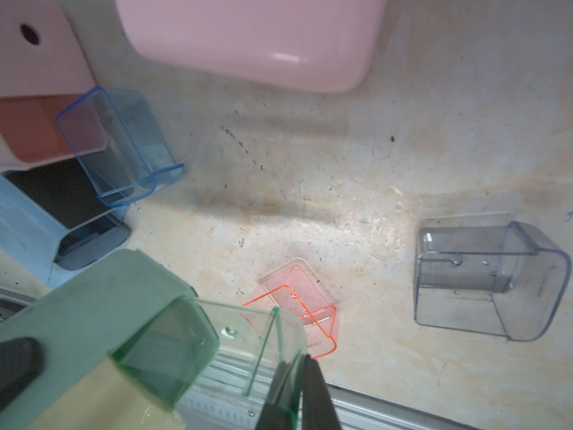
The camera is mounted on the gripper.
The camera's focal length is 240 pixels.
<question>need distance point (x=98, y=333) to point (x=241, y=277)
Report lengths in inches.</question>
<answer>approx 4.8 in</answer>
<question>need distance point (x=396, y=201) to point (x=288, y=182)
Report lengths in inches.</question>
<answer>approx 2.6 in</answer>
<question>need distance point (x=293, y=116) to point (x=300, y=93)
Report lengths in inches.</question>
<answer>approx 0.5 in</answer>
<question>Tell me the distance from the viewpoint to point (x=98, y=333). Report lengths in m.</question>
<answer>I'd estimate 0.086 m.</answer>
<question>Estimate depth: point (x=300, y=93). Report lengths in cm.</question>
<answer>About 13.0 cm.</answer>
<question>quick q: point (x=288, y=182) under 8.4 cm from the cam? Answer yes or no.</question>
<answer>No.</answer>
